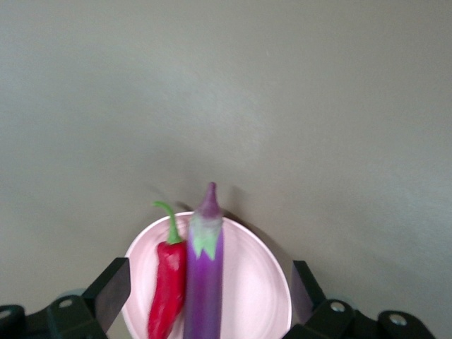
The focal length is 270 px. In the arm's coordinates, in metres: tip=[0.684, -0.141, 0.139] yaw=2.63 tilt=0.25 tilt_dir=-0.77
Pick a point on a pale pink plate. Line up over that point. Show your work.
Pale pink plate: at (254, 282)
Spot straight below the gripper: (247, 229)
Gap right in the picture: about 0.004 m
Gap up in the picture: about -0.066 m
Picture right, in the arm's axes = (cos(yaw), sin(yaw)) = (cos(2.63), sin(2.63)) = (-0.872, 0.490)
Picture up, in the arm's axes = (-sin(yaw), cos(yaw)) = (-0.490, -0.872)
Move = gap right * picture right + gap up * picture up = 0.004 * (-0.872, 0.490) + (-0.066) * (-0.490, -0.872) = (0.029, 0.060) m
New position = tip + move = (0.684, -0.141) + (0.029, 0.060) = (0.713, -0.081) m
Distance to move = sqrt(0.029^2 + 0.060^2) = 0.067 m
Lined up already (within 0.02 m)? 0.067 >= 0.02, so no
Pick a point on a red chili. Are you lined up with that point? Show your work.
Red chili: at (168, 287)
Spot straight below the gripper: (247, 229)
Gap right in the picture: about -0.085 m
Gap up in the picture: about -0.064 m
Picture right, in the arm's axes = (cos(yaw), sin(yaw)) = (cos(2.63), sin(2.63)) = (-0.872, 0.490)
Picture up, in the arm's axes = (-sin(yaw), cos(yaw)) = (-0.490, -0.872)
Move = gap right * picture right + gap up * picture up = -0.085 * (-0.872, 0.490) + (-0.064) * (-0.490, -0.872) = (0.105, 0.014) m
New position = tip + move = (0.684, -0.141) + (0.105, 0.014) = (0.789, -0.127) m
Distance to move = sqrt(0.105^2 + 0.014^2) = 0.106 m
Lined up (within 0.02 m)? 0.106 >= 0.02, so no
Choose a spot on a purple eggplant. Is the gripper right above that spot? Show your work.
Purple eggplant: at (205, 275)
Spot straight below the gripper: (247, 229)
Gap right in the picture: about -0.037 m
Gap up in the picture: about -0.040 m
Picture right, in the arm's axes = (cos(yaw), sin(yaw)) = (cos(2.63), sin(2.63)) = (-0.872, 0.490)
Picture up, in the arm's axes = (-sin(yaw), cos(yaw)) = (-0.490, -0.872)
Move = gap right * picture right + gap up * picture up = -0.037 * (-0.872, 0.490) + (-0.040) * (-0.490, -0.872) = (0.052, 0.017) m
New position = tip + move = (0.684, -0.141) + (0.052, 0.017) = (0.736, -0.124) m
Distance to move = sqrt(0.052^2 + 0.017^2) = 0.055 m
Lined up (within 0.02 m)? 0.055 >= 0.02, so no
